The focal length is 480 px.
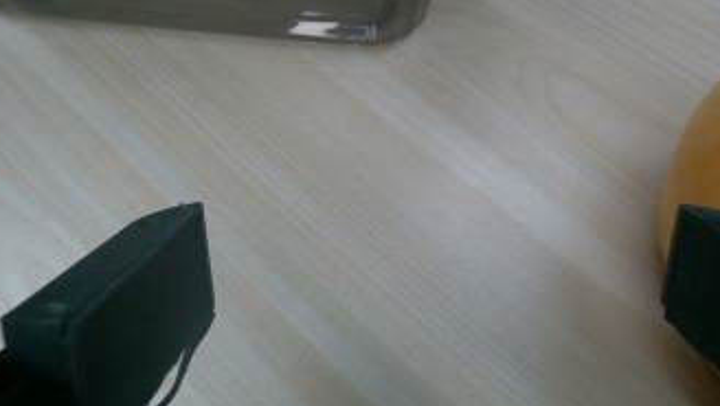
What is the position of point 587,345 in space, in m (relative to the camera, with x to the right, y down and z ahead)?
(0.076, 0.048, 0.155)

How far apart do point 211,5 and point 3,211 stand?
115 millimetres

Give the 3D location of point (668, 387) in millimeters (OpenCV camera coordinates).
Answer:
(100, 60, 150)

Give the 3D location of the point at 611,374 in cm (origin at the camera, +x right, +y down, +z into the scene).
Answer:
(8.2, 5.6, 15.1)

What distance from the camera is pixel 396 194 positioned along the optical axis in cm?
17.8

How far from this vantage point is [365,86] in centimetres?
20.0

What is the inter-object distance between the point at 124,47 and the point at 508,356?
0.640ft

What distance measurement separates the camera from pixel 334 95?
197 mm

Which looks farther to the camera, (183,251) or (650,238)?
(650,238)

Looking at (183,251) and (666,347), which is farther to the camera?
(666,347)

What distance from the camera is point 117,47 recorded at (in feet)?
0.676

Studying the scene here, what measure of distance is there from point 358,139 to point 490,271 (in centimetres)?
7.1

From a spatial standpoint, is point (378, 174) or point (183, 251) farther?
point (378, 174)

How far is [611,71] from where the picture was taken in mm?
207

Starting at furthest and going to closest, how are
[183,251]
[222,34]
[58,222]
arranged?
[222,34] > [58,222] > [183,251]

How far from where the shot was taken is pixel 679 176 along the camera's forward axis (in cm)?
13.4

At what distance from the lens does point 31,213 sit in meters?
0.173

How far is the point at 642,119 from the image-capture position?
19.6cm

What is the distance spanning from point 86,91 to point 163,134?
39 mm

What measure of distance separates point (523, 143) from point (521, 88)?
2.9 cm

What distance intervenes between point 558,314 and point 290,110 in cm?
12.6

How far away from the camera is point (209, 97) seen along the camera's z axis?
0.196 meters

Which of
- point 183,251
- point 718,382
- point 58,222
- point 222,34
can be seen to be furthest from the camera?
point 222,34
